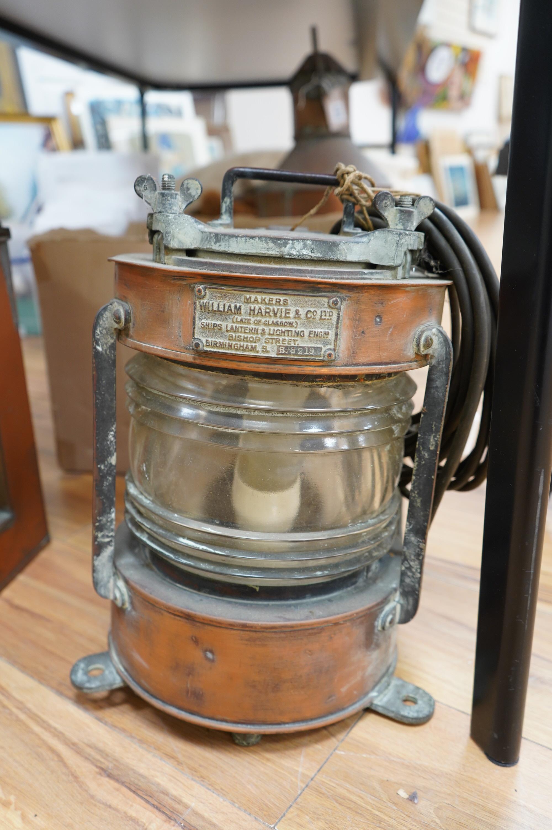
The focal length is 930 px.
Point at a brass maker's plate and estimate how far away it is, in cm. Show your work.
Pixel: (266, 323)
Opposite edges: (193, 316), (338, 329)
Size in pixels = sqrt((338 - 193)^2 + (329 - 316)^2) = 146 px
Physical size ≈ 9.0 cm
Depth = focal length * physical size / size in pixels = 930 * 9.0 / 146 = 57.3 cm
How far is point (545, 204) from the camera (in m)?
0.559
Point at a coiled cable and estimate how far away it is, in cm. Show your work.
Pixel: (466, 347)
Opposite edges: (449, 207), (461, 489)
Size in pixels = sqrt((461 - 449)^2 + (489 - 207)^2) = 282 px
Physical size ≈ 20.3 cm
Depth = focal length * physical size / size in pixels = 930 * 20.3 / 282 = 66.9 cm
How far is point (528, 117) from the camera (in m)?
0.557
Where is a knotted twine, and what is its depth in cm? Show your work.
Pixel: (351, 193)
Opposite edges: (293, 226), (416, 194)
Size in pixels = sqrt((416 - 293)^2 + (226 - 194)^2) = 127 px
Physical size ≈ 9.1 cm
Depth = focal length * physical size / size in pixels = 930 * 9.1 / 127 = 66.6 cm
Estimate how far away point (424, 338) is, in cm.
60.3
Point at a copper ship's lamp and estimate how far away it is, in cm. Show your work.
Pixel: (279, 455)
Opposite edges: (225, 729), (333, 177)
Size in pixels = sqrt((333 - 225)^2 + (729 - 177)^2) = 562 px
Physical size ≈ 38.9 cm
Depth = focal length * physical size / size in pixels = 930 * 38.9 / 562 = 64.4 cm
